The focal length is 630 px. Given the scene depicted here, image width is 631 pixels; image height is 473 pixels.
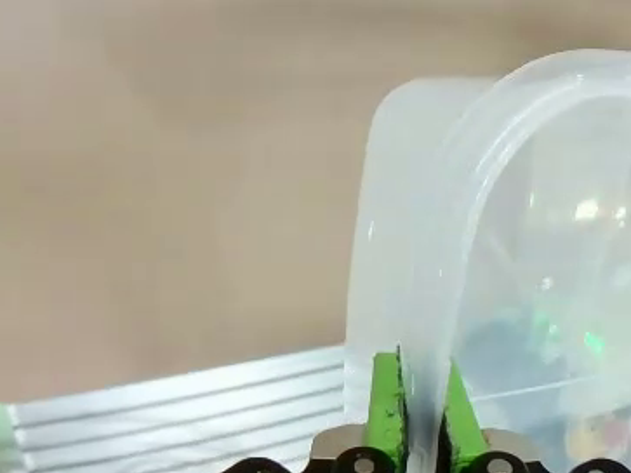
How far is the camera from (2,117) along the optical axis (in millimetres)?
289

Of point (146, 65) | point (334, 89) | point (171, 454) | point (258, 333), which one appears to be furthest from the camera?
point (171, 454)

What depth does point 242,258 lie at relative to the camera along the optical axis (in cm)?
38.0

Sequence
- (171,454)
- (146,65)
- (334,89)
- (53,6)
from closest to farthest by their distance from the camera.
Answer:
(53,6), (146,65), (334,89), (171,454)

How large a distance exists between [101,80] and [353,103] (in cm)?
14.5

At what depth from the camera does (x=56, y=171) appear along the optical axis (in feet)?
1.03

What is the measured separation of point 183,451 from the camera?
61.1cm

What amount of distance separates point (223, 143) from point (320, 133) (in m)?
0.06

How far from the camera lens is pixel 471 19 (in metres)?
0.37

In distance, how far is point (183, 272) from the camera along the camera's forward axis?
1.208ft

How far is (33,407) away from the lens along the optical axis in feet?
1.71

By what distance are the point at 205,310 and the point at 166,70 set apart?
0.15 m

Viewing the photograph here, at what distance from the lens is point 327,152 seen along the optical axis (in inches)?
14.61

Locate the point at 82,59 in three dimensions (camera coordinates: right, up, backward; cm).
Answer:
(-11.8, 8.8, -29.4)

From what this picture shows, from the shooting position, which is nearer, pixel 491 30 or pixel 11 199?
pixel 11 199

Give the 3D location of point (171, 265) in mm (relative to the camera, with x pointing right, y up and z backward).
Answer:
(-85, -17, -364)

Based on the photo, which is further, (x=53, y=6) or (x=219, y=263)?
(x=219, y=263)

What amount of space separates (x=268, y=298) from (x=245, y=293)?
0.02 m

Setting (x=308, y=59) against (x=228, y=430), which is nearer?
(x=308, y=59)

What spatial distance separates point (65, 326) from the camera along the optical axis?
353mm

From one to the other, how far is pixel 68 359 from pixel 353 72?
242 mm

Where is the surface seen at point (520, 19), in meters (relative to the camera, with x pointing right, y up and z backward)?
(0.131, 0.142, -0.379)

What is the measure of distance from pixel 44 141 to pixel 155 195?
0.227ft
